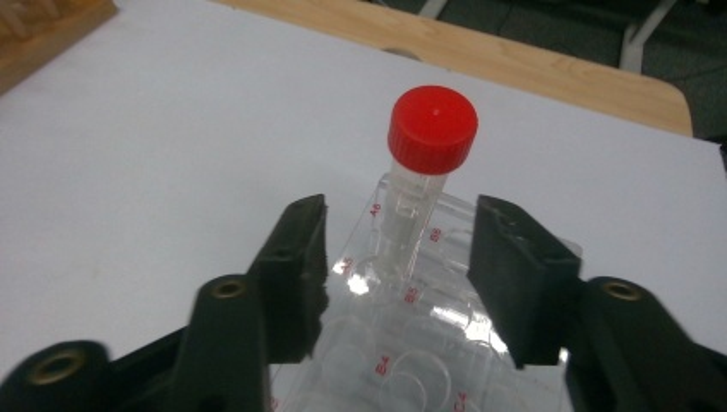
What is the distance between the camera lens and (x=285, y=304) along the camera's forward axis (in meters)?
0.07

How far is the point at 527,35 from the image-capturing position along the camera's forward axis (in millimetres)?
1420

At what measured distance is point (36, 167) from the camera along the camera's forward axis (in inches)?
9.04

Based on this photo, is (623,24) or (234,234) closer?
(234,234)

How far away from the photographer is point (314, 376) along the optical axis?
17.0 centimetres

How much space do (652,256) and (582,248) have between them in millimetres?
41

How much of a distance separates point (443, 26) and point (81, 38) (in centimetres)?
31.7

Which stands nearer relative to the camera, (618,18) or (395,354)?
(395,354)

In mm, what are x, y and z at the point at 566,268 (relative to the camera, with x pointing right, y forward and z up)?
(38, 70, -12)

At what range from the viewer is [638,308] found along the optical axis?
6.2 centimetres

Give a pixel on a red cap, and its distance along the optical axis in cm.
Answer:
(434, 129), 8.7 cm

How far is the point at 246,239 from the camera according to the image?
0.21 meters

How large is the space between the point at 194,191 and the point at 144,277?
0.06 metres

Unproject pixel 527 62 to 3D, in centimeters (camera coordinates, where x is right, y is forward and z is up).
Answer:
(15.1, 34.1, 13.1)

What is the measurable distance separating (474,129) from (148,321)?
0.18 m

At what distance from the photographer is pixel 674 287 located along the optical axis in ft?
0.67

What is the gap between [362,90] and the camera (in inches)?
11.06

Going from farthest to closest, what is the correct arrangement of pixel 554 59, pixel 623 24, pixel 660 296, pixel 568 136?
pixel 623 24
pixel 554 59
pixel 568 136
pixel 660 296
